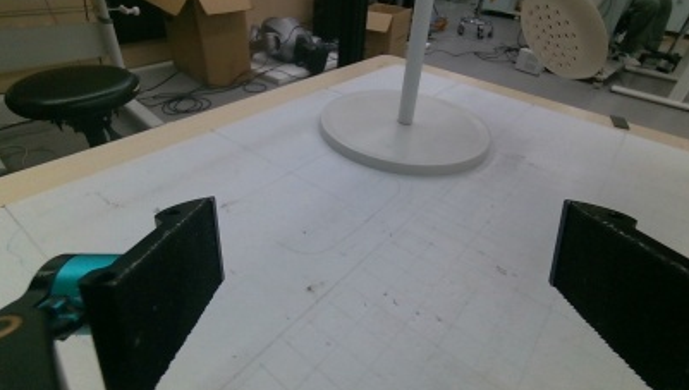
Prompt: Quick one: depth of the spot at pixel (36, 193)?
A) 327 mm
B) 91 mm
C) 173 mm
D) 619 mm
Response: A)

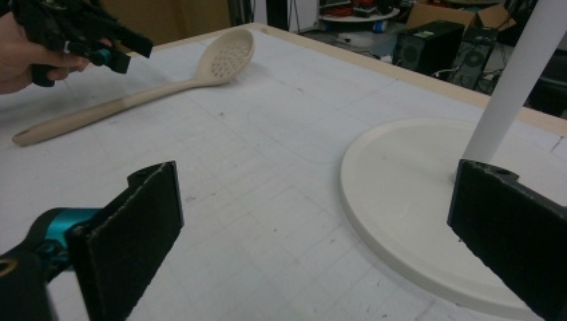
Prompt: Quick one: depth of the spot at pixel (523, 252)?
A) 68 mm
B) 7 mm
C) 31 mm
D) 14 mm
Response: A)

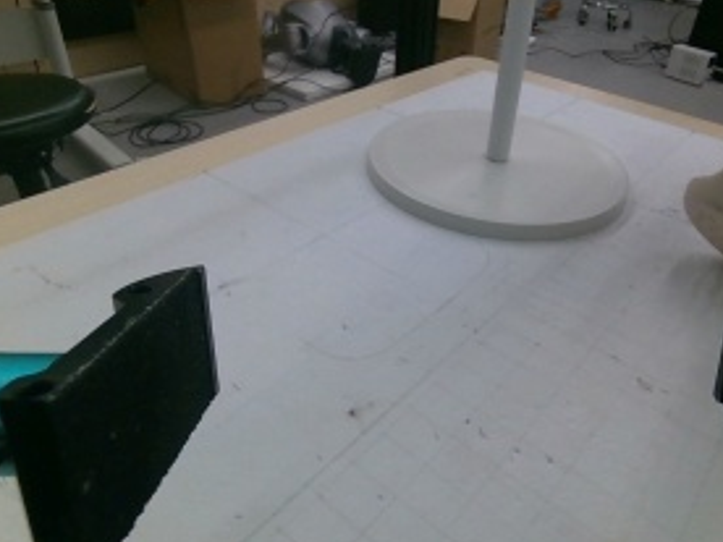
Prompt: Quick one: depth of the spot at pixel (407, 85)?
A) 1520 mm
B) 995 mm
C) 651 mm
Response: C)

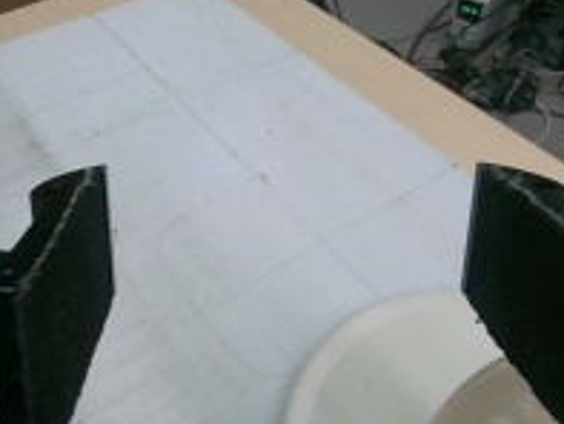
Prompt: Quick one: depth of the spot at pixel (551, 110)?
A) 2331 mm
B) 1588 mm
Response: B)

